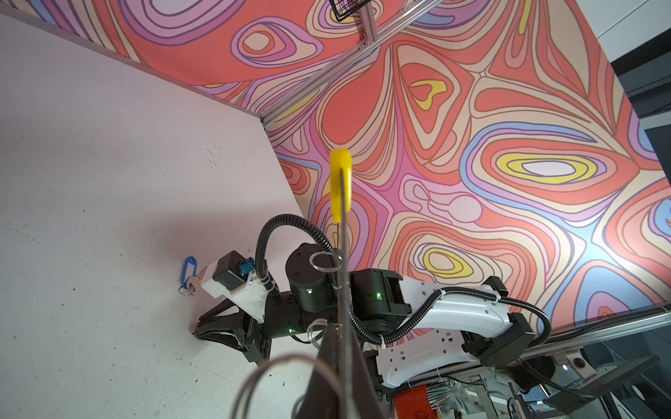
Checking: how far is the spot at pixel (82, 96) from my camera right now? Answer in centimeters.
34.2 cm.
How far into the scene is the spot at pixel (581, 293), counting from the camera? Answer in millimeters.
682 mm.
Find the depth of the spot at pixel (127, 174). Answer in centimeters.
35.2 cm.
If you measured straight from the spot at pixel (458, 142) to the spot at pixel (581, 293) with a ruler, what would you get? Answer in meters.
0.541 m.
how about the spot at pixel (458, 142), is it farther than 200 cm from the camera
No.
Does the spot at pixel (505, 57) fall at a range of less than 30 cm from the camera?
No.
